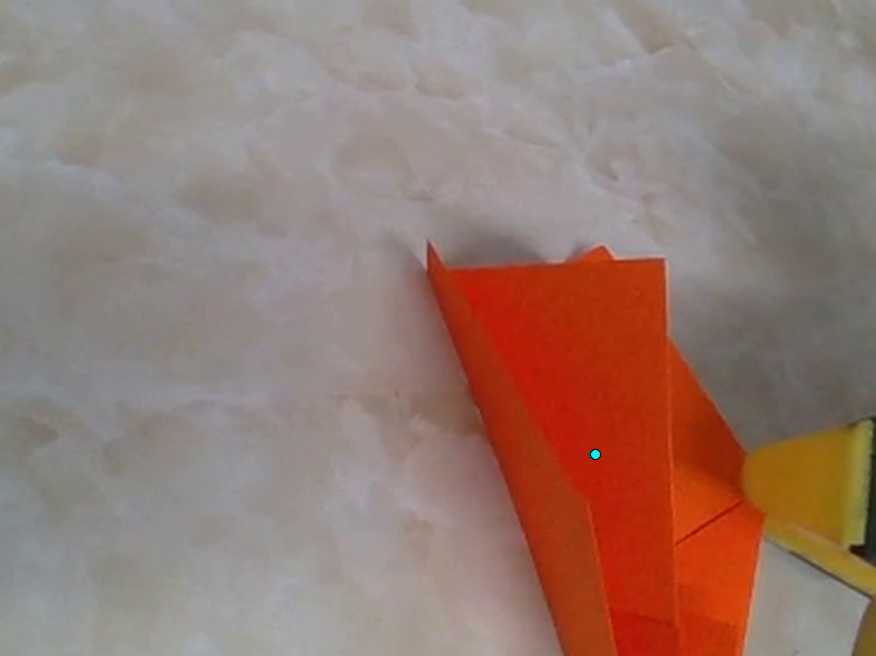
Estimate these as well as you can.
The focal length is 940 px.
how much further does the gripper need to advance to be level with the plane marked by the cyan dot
Something like 5.8 in.
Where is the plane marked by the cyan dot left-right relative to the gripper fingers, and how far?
2.3 in right or so.
